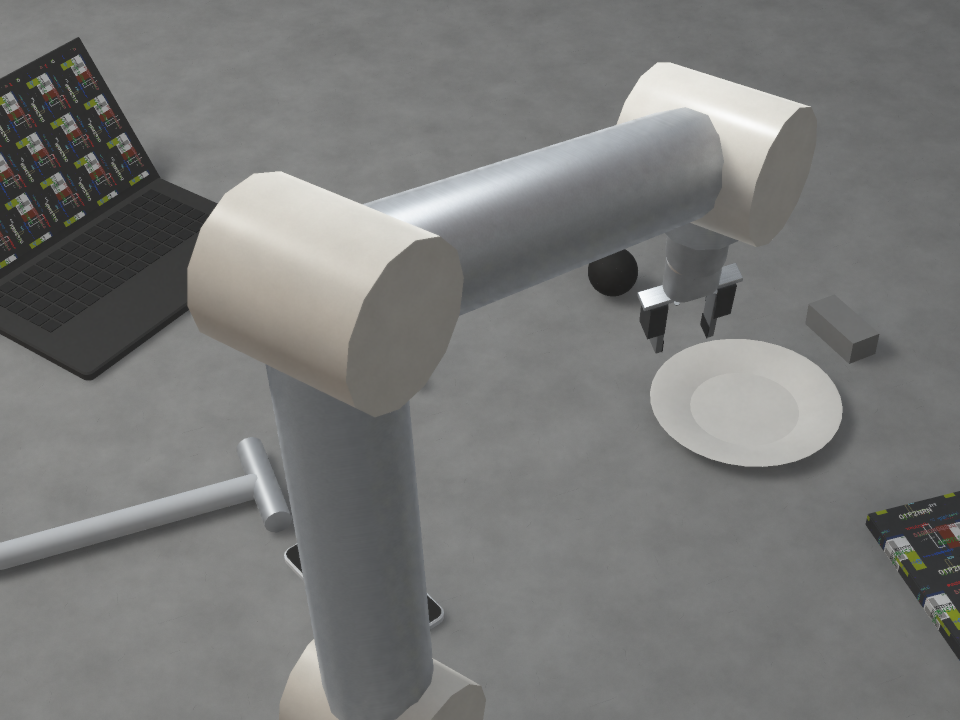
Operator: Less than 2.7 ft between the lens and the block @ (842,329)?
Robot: nope
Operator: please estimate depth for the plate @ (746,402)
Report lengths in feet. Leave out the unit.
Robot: 5.0
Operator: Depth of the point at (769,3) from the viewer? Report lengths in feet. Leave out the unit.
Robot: 7.2
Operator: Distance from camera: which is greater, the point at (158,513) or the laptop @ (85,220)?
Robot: laptop @ (85,220)
